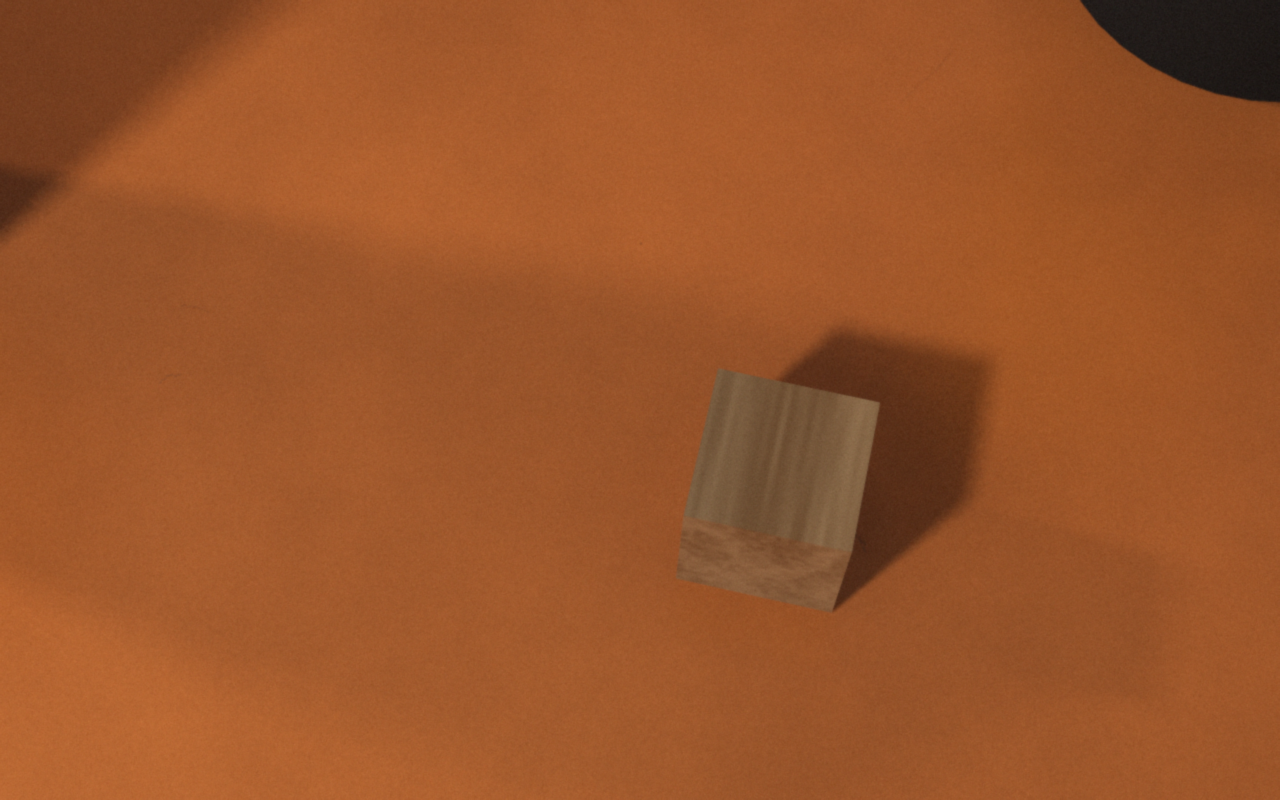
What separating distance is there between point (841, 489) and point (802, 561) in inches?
0.50

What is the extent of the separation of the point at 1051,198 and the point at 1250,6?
0.155 feet

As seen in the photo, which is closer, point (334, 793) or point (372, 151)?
point (334, 793)

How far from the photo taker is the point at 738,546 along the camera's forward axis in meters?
0.294

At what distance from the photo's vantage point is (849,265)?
0.339 m

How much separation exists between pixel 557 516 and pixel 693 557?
0.027 metres

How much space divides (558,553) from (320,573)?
0.127 ft

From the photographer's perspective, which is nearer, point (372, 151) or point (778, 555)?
point (778, 555)

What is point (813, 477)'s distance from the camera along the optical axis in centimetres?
29.2

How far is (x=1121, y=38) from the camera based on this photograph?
1.185 ft

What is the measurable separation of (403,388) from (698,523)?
0.211ft

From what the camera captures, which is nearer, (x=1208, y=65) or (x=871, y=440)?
(x=871, y=440)

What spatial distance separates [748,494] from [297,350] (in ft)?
0.287

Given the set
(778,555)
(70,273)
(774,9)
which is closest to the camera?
(778,555)

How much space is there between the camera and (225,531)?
12.32 inches

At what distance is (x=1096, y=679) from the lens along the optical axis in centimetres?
30.6

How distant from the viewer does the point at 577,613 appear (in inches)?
12.14

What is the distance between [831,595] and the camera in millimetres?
303

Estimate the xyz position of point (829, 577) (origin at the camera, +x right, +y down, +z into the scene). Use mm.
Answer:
(29, 28, 297)

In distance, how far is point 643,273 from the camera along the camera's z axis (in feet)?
1.106

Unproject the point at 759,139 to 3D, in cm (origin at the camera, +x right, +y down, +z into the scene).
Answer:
(2.2, -4.8, 35.1)

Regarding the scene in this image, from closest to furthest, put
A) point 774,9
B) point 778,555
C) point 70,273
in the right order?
point 778,555 < point 70,273 < point 774,9

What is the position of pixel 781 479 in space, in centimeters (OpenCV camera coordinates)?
(2.2, 1.2, 29.2)
